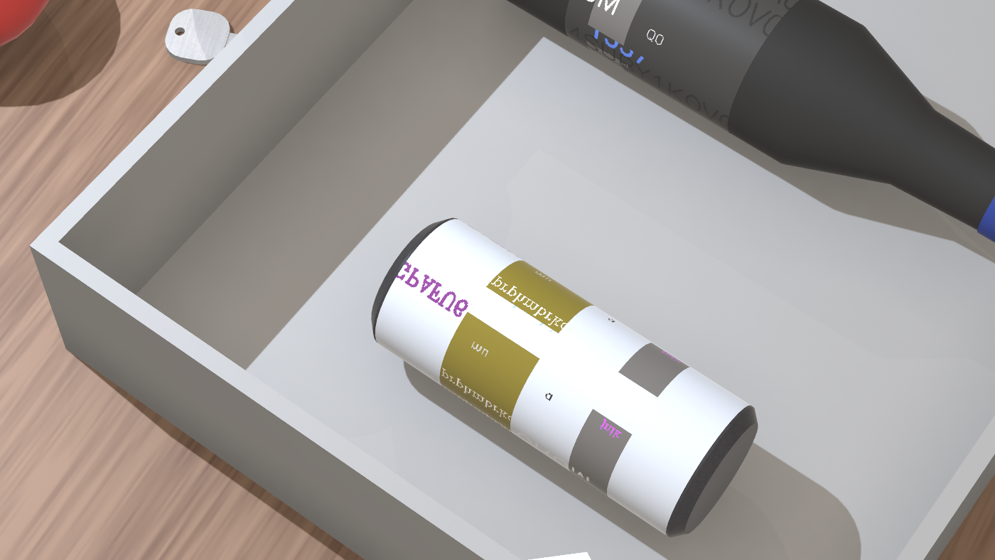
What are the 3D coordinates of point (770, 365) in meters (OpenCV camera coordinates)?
(0.100, 0.031, 0.766)

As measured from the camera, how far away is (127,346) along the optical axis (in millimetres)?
719

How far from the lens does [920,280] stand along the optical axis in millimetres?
785

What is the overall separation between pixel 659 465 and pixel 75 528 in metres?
0.207

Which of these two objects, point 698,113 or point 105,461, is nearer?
point 105,461

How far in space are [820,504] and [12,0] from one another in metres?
0.356

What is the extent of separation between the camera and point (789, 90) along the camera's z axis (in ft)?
2.506

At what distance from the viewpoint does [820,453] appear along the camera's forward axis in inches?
29.50

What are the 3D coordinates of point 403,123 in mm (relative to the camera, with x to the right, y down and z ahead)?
(-37, -61, 817)

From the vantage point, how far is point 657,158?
31.90 inches

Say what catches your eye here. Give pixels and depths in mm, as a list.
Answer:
- can (563, 376): 706 mm

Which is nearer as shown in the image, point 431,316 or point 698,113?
point 431,316

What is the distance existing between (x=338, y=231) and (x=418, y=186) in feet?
0.119

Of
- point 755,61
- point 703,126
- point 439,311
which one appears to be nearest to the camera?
point 439,311

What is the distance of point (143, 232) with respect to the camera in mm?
755

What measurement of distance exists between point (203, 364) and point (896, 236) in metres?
0.275

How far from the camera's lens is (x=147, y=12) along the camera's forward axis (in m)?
0.845

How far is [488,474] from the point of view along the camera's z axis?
2.439ft
